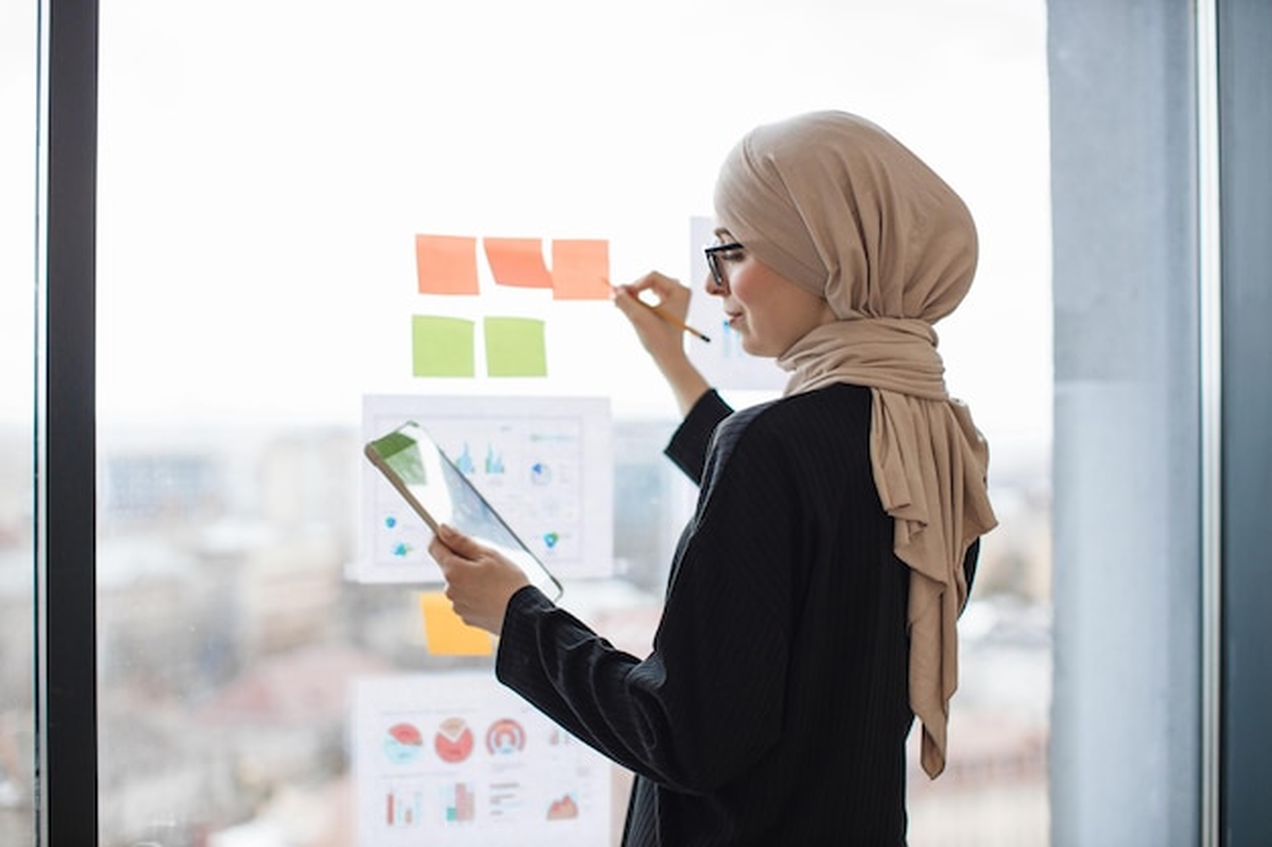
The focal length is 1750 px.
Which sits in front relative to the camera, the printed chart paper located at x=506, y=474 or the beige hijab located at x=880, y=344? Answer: the beige hijab
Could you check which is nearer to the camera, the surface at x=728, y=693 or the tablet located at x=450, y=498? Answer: the surface at x=728, y=693
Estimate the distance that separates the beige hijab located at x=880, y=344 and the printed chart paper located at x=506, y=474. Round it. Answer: 0.6 metres
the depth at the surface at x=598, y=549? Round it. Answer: 2.1 metres
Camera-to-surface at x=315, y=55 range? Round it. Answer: 2.0 metres
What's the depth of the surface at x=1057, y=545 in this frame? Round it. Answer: 2.3 metres
